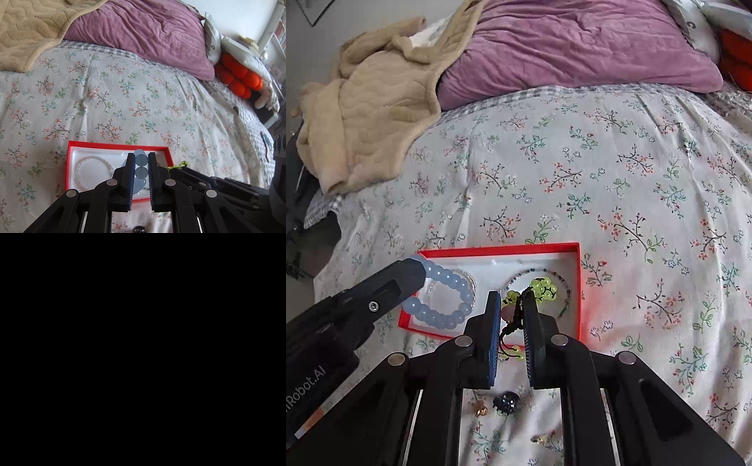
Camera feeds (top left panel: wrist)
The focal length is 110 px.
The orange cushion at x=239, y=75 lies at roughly 620 millimeters from the camera.
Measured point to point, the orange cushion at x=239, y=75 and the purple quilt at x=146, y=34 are 611 millimeters apart.
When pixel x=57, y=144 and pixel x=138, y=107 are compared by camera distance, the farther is pixel x=138, y=107.
